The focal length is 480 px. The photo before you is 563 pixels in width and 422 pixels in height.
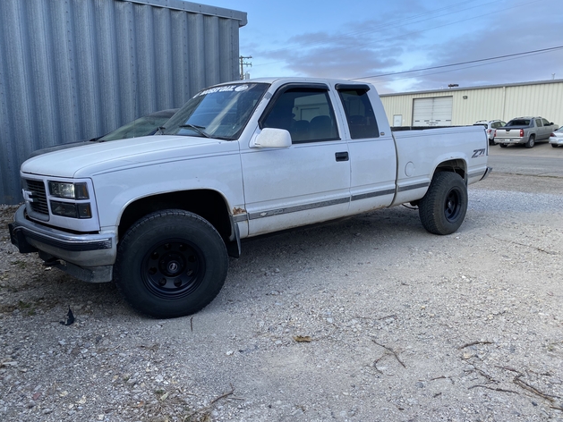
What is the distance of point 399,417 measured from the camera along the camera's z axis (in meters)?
2.58

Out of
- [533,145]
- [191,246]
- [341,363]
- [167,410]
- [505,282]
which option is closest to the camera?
[167,410]

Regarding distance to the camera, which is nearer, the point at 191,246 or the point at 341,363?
the point at 341,363

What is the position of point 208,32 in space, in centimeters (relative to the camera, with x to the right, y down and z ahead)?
(-150, -365, 972)

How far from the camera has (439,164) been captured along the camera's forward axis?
6.08 metres

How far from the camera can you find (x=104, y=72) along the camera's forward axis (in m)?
8.72

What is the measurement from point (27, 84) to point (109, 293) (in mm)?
5454

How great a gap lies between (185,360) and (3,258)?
3.44 m

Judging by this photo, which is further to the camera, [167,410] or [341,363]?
[341,363]

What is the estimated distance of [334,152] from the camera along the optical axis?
4.72 m

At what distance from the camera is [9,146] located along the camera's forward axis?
318 inches

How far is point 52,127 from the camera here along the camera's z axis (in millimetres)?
8345

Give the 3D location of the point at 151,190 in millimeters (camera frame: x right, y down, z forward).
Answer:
(-982, -152, 3600)

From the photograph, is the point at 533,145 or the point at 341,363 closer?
the point at 341,363

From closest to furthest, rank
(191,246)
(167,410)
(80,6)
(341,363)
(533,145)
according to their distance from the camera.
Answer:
(167,410) → (341,363) → (191,246) → (80,6) → (533,145)

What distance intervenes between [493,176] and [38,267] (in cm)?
1221

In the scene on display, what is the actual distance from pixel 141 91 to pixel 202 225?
6.28 m

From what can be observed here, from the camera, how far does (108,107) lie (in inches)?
350

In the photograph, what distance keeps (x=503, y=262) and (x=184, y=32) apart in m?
7.30

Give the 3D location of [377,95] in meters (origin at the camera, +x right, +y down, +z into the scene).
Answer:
(1.10, -1.33, 5.48)

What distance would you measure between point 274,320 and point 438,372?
1.33m

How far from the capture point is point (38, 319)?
3810mm

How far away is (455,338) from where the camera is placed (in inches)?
135
